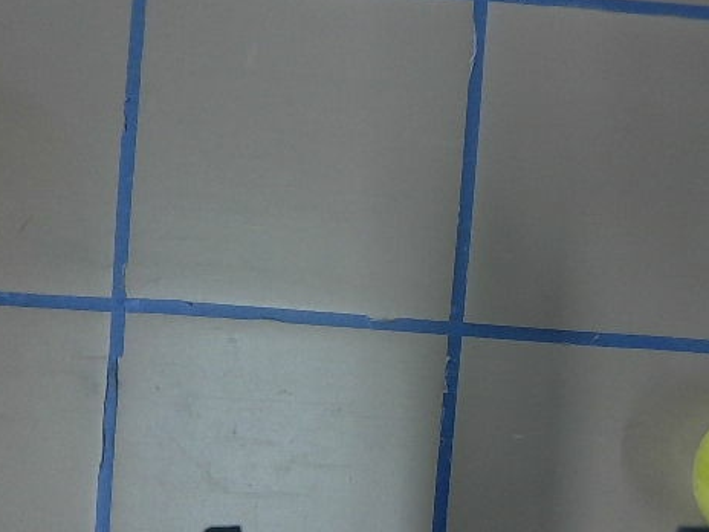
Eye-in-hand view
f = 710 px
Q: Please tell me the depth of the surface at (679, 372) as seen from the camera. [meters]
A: Roughly 0.499 meters.
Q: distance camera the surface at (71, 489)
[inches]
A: Roughly 20.3 inches.
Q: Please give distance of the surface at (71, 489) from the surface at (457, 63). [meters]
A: Roughly 0.412 meters.
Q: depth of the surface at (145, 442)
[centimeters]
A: Roughly 51.5 centimeters.
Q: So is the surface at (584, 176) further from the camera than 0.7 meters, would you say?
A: Nope.
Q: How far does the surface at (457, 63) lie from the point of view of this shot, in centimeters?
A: Roughly 50.6 centimeters.
